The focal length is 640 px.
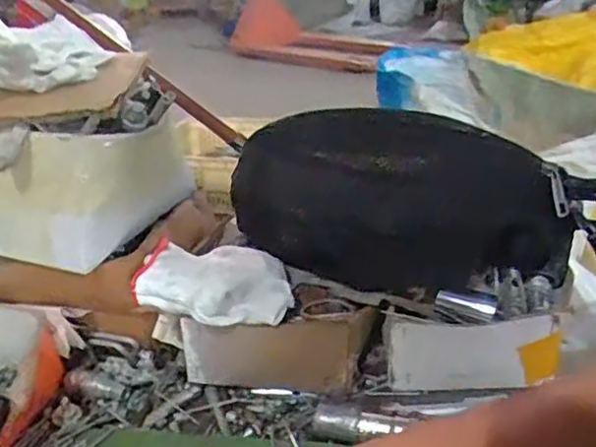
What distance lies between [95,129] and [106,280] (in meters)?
0.117

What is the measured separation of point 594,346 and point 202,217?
0.476 m

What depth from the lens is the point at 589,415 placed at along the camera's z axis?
30.7 cm

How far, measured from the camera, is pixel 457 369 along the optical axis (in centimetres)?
46.5

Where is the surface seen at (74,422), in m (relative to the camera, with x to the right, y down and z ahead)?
(-0.159, 0.142, 0.454)

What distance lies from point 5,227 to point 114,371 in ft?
0.442

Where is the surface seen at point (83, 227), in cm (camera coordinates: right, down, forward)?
(-14.8, 0.3, 44.1)

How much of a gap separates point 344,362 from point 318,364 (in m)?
0.019

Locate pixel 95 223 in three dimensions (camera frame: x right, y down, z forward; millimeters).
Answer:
(-139, 0, 440)

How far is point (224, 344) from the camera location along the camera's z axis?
0.454 meters

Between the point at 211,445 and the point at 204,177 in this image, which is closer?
the point at 211,445

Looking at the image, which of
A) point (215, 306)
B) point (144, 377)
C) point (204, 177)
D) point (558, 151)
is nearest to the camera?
point (215, 306)

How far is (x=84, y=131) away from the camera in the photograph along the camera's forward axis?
414 millimetres

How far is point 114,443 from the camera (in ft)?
1.435

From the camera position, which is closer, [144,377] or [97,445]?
[97,445]

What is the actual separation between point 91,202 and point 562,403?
0.313 meters

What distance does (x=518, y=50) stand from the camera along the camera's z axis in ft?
3.807

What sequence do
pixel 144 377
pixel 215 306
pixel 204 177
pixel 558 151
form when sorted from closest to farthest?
pixel 215 306, pixel 144 377, pixel 558 151, pixel 204 177

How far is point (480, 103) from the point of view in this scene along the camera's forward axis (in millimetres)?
931

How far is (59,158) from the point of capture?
0.423 meters

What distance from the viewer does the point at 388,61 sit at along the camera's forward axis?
991 mm

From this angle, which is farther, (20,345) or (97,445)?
(20,345)

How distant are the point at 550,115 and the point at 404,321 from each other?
22.96 inches
